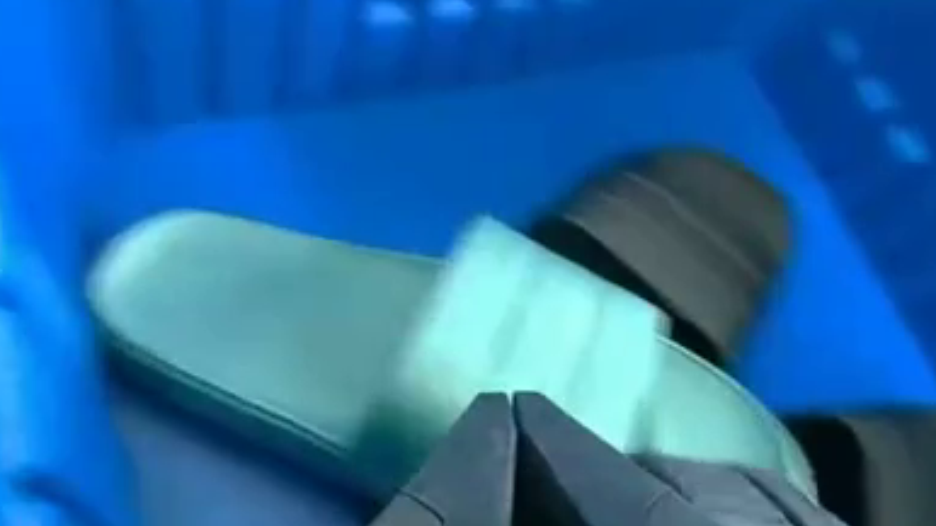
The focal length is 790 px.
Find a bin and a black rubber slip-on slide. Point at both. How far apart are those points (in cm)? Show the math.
Bin: at (879, 23), depth ≈ 37.6 cm
Black rubber slip-on slide: at (675, 226), depth ≈ 34.8 cm
Offset in the image plane ≈ 14.7 cm
Depth offset = 37.6 - 34.8 = 2.8 cm
Distance = √(offset in the image plane² + depth offset²) = √(14.7² + 2.8²) = 15.0 cm
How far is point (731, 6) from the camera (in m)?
0.418
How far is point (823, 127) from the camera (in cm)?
41.6
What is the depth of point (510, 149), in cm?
38.9
